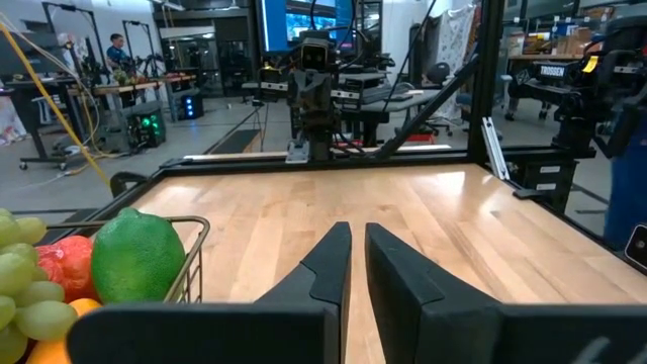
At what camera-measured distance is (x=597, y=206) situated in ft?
7.75

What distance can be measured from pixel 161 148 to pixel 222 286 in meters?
4.67

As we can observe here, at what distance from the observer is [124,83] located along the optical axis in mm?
4555

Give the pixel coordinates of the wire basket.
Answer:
[202,235]

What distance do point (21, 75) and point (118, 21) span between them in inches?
70.72

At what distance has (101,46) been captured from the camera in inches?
177.96

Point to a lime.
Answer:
(136, 257)

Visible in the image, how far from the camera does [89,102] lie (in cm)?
422.5

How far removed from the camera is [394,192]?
0.61 meters

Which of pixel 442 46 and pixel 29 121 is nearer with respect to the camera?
pixel 29 121

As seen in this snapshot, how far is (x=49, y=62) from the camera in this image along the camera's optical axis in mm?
3718

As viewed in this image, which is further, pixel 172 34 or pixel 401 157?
pixel 172 34

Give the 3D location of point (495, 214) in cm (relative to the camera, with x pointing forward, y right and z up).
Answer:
(51.4, 26.8, -4.7)

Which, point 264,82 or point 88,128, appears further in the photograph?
point 88,128

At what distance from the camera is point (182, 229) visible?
0.51m

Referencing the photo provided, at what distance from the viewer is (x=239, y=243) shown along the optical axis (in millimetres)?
466

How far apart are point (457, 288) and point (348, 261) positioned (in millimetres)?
26

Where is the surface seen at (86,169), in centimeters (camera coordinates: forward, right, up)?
(373.4, -276.1, 18.2)

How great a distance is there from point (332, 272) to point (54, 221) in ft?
10.57
